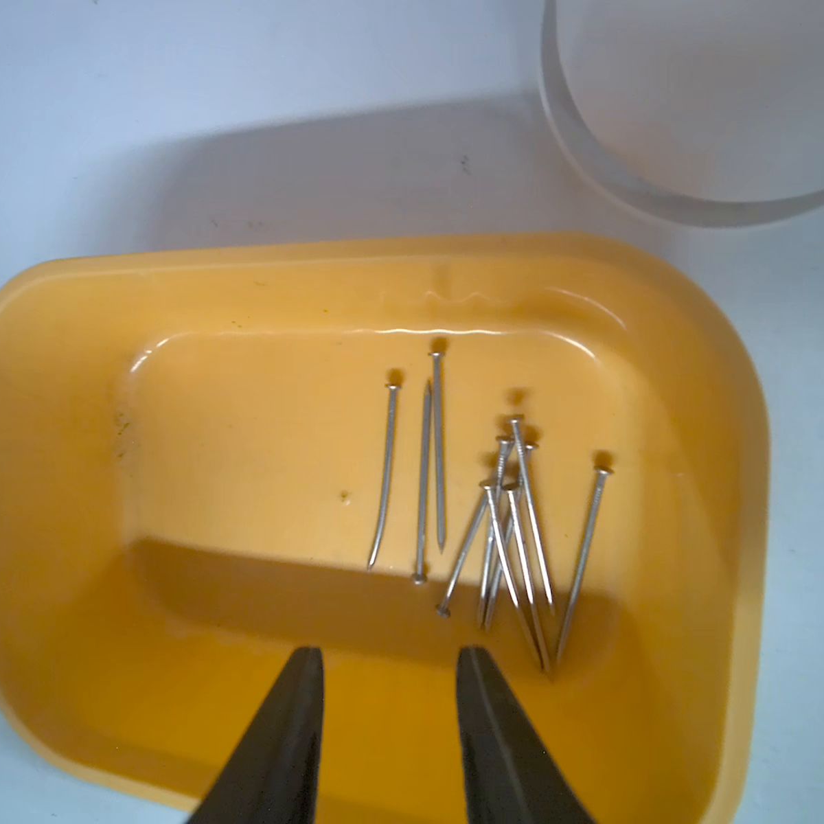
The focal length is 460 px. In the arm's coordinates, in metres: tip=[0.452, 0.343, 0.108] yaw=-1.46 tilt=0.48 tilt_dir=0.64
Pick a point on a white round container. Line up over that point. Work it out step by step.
White round container: at (725, 108)
Going straight down, the gripper lands at: (447, 533)
Offset right in the picture ≈ 0.088 m
Offset up in the picture ≈ 0.139 m
Picture right, in the arm's axes = (cos(yaw), sin(yaw)) = (cos(-1.46), sin(-1.46)) = (0.111, -0.994)
Picture up, in the arm's axes = (-sin(yaw), cos(yaw)) = (0.994, 0.111)
Move = offset right * picture right + offset up * picture up = 0.088 * (0.111, -0.994) + 0.139 * (0.994, 0.111) = (0.148, -0.072) m
Goal = tip + move = (0.452, 0.343) + (0.148, -0.072) = (0.600, 0.271) m
Length of the move = sqrt(0.148^2 + (-0.072)^2) = 0.165 m
Lined up already (within 0.02 m)? 0.165 >= 0.02, so no
